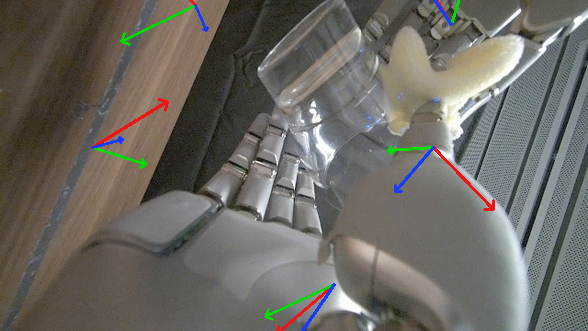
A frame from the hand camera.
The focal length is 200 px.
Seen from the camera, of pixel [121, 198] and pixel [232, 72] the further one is pixel [232, 72].
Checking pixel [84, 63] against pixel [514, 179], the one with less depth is pixel [84, 63].
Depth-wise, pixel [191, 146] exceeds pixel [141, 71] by 0.220 m.
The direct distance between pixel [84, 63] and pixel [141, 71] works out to 0.085 m.
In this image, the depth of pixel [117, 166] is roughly 0.275 m.
